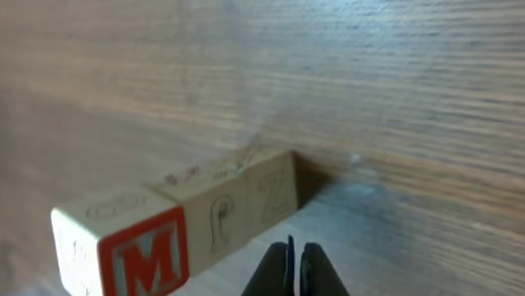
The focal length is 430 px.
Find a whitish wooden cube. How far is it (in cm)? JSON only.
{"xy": [119, 230], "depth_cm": 12.5}
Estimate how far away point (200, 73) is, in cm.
22.0
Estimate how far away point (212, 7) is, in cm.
20.4
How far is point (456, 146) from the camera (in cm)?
14.2
